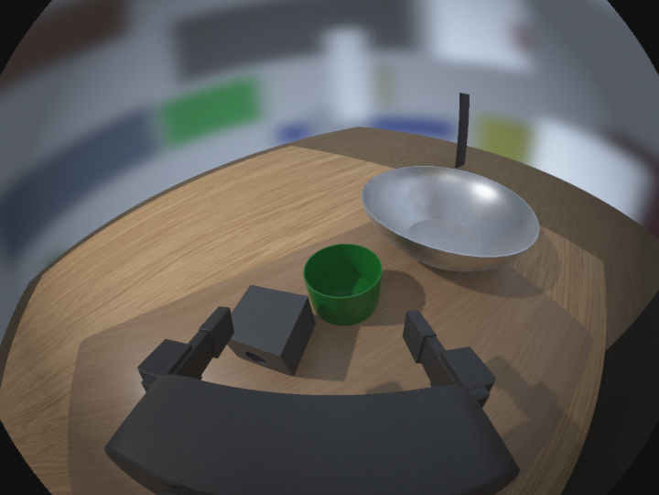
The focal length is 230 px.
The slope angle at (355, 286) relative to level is 0°.
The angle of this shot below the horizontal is 37°.
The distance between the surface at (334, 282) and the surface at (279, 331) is 11.3 cm.
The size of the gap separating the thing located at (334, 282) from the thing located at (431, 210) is 2.2 cm.
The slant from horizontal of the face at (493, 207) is 49°.
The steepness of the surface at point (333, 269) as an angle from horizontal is 87°.
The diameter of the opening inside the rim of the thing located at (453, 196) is 24.8 cm.
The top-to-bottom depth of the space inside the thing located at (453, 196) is 7.3 cm.
